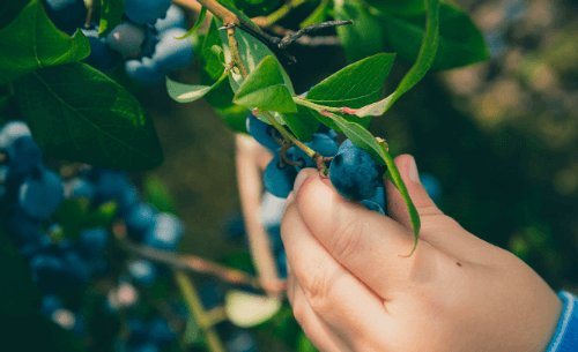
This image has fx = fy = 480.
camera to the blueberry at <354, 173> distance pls 5.0 inches
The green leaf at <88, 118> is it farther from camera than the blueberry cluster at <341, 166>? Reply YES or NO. YES
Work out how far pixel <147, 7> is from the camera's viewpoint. 6.3 inches
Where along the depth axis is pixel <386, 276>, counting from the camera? 5.6 inches
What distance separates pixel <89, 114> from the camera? 6.2 inches
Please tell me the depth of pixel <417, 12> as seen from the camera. 8.1 inches
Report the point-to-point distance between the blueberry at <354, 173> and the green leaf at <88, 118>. 3.6 inches
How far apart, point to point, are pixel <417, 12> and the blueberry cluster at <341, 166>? 4.3 inches
